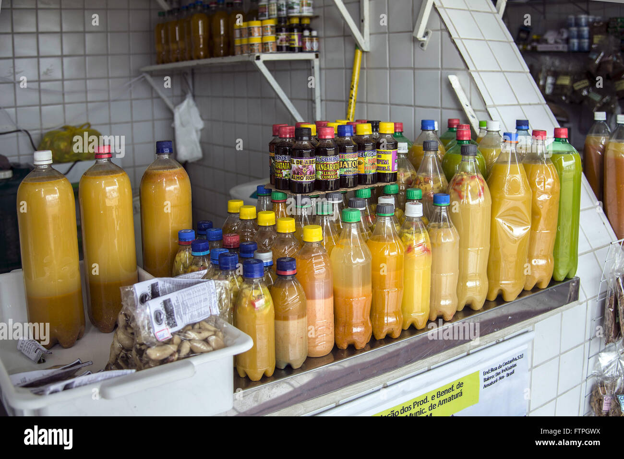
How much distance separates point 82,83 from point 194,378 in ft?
9.29

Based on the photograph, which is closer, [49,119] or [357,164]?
[357,164]

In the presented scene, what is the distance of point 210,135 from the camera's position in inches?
143

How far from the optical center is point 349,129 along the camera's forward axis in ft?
4.76

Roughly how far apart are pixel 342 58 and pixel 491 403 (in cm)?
158

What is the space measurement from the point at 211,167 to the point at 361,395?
249 cm

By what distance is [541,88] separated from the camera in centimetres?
302

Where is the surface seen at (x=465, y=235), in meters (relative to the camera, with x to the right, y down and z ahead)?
(0.43, 0.02, 1.55)

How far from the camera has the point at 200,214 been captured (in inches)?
151

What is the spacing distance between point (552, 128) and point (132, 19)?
103 inches

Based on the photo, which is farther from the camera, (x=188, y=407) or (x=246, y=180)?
(x=246, y=180)

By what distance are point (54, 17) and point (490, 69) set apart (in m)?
2.53

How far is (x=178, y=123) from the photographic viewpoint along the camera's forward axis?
361 cm

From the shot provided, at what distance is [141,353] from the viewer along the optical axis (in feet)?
3.51

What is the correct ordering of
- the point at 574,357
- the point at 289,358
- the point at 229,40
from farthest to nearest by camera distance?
the point at 229,40, the point at 574,357, the point at 289,358

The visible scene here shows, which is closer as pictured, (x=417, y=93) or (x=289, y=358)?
(x=289, y=358)

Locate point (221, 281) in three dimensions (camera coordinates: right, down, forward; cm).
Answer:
(-20, 11, 121)

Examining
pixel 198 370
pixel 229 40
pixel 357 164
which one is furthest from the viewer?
pixel 229 40

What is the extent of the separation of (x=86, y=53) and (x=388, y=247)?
2743 millimetres

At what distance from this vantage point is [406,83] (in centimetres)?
221

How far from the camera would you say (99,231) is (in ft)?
4.48

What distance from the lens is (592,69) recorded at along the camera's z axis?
113 inches
